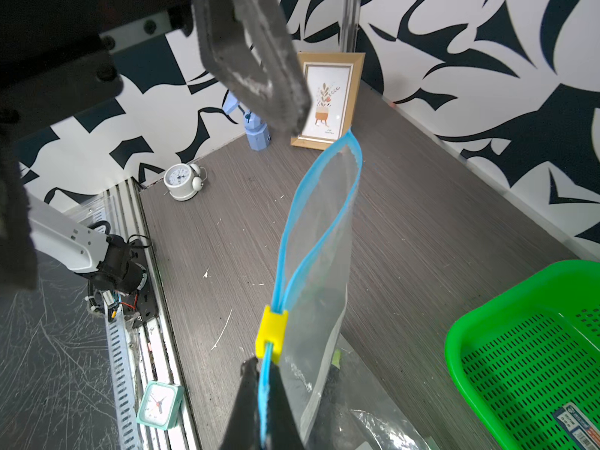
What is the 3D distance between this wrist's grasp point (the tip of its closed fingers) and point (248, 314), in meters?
0.42

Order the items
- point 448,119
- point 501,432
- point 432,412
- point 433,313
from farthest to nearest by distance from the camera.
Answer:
point 448,119 → point 433,313 → point 432,412 → point 501,432

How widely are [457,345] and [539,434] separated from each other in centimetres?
15.7

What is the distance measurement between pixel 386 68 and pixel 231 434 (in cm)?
80.5

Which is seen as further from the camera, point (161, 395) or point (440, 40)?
point (440, 40)

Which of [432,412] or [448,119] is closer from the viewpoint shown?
[432,412]

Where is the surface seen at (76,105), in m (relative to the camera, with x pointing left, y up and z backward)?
(0.097, 0.048, -0.096)

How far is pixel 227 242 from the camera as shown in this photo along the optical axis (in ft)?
1.85

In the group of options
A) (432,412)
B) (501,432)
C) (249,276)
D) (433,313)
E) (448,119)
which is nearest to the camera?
(501,432)

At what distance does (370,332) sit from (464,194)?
332 mm

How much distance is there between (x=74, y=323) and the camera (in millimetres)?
494

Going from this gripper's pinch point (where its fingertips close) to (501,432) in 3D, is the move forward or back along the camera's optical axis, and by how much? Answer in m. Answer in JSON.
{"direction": "forward", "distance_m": 0.224}

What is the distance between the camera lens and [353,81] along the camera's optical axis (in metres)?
0.56

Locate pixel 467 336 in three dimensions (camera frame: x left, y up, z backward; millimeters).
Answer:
(-235, -150, -399)

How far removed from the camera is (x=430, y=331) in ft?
1.50

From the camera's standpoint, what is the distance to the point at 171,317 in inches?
19.41

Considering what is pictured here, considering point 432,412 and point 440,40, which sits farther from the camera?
point 440,40

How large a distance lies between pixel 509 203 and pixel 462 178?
0.292 feet

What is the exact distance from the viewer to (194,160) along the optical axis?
75.5 cm

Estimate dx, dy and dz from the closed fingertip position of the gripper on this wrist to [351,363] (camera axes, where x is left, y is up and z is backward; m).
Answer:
(-0.094, -0.162, -0.335)

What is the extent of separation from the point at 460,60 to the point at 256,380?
66.1 cm

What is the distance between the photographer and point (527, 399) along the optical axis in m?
0.40

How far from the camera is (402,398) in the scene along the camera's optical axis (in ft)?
1.36

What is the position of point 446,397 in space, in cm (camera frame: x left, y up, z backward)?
(-21.5, -24.2, -41.3)

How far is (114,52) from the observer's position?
0.325 ft

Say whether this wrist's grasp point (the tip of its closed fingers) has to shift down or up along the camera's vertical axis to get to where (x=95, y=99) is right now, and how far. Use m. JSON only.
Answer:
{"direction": "up", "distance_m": 0.103}

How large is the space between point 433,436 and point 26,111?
0.54 m
